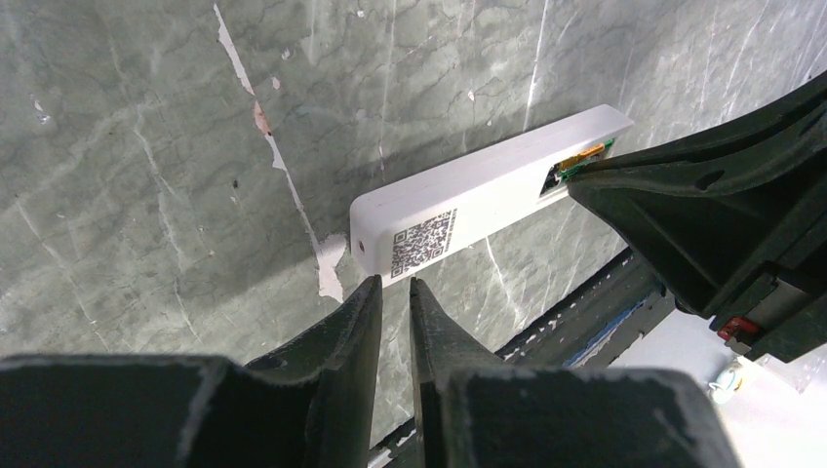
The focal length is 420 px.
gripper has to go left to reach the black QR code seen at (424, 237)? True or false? false
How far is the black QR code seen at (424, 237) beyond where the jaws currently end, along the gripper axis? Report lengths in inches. I'd say 0.8 inches.
